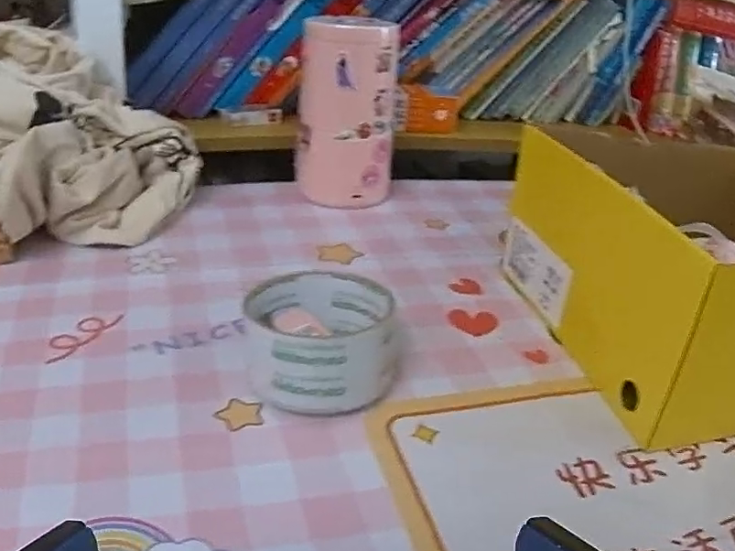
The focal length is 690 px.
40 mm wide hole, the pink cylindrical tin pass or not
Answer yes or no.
No.
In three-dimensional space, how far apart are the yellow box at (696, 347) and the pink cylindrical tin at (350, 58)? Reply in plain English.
approx 364 mm
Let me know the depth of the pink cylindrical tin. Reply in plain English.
Around 524 mm.
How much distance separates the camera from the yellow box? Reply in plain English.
Maybe 307 mm.
